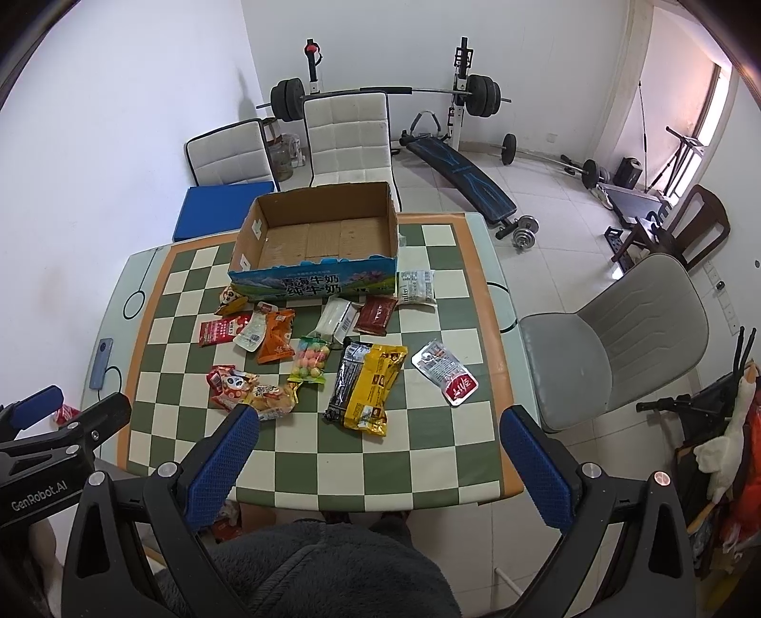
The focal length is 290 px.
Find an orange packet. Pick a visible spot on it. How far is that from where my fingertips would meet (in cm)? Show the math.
Where the fingertips would meet: at (380, 403), depth ≈ 12.9 cm
Orange packet: at (276, 335), depth ≈ 51.5 cm
Forward = object depth - fingertip depth = 51.5 - 12.9 = 38.6 cm
Right of the fingertips ≈ -18.7 cm
Down from the fingertips ≈ -1.2 cm
Distance = sqrt(forward^2 + right^2 + down^2) = sqrt(38.6^2 + (-18.7)^2 + (-1.2)^2) = 42.9 cm
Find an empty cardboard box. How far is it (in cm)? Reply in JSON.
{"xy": [324, 233], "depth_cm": 67.2}
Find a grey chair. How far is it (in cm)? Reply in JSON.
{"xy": [614, 342], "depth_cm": 74.5}
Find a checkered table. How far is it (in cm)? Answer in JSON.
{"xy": [371, 466], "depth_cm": 43.4}
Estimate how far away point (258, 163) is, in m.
1.064
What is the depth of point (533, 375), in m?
0.758
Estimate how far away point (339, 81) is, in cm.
153.4
